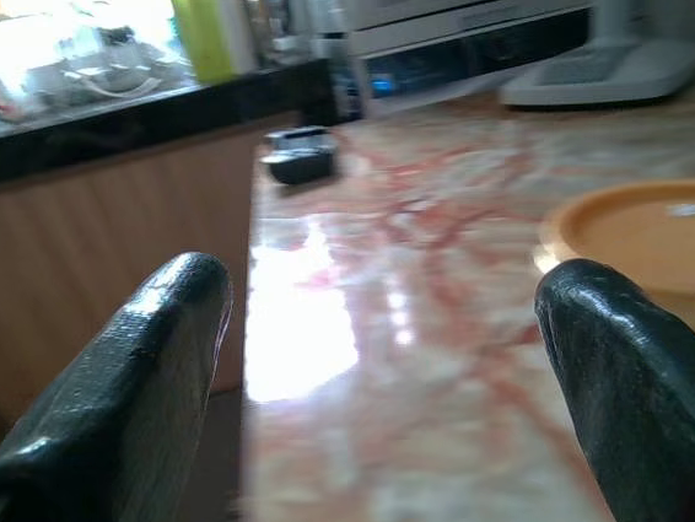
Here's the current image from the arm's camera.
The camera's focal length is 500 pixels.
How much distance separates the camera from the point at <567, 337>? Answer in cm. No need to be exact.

It's about 9 centimeters away.

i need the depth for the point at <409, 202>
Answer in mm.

It's 500 millimeters away.

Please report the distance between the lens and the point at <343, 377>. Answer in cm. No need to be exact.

The camera is 29 centimeters from the point at <343, 377>.

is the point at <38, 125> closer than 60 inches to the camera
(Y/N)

Y

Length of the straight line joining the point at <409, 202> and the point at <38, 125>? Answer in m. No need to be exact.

About 0.85 meters.

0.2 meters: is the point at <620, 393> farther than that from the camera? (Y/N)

N

